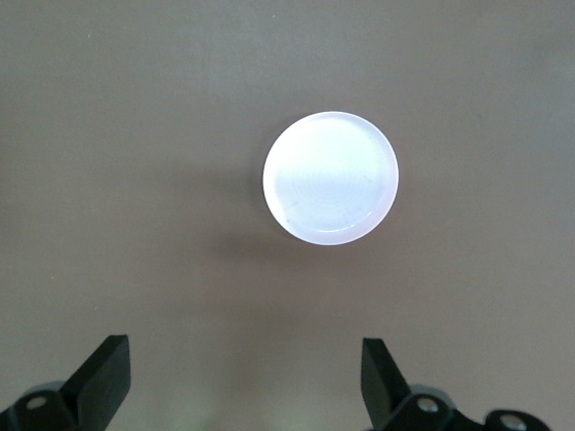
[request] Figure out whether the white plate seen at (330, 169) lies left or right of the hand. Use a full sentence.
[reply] To center on the white plate seen at (330, 169), the arm must translate right.
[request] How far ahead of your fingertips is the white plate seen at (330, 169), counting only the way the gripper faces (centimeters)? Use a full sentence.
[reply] The fingertips would draw level with the white plate seen at (330, 169) after a forward move of 39.5 centimeters.
